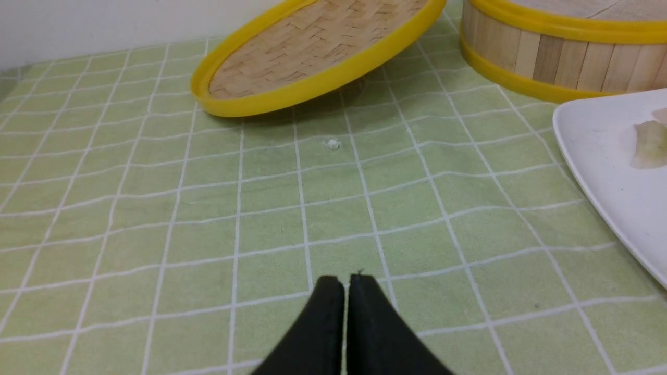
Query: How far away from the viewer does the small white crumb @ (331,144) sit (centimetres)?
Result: The depth of the small white crumb @ (331,144) is 39.8 cm.
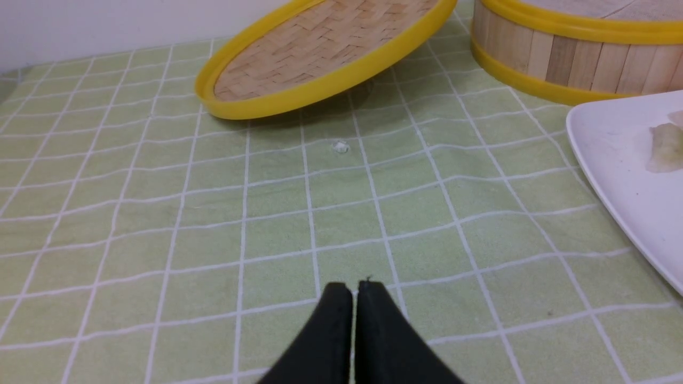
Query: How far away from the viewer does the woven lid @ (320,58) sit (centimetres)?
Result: The depth of the woven lid @ (320,58) is 48.3 cm.
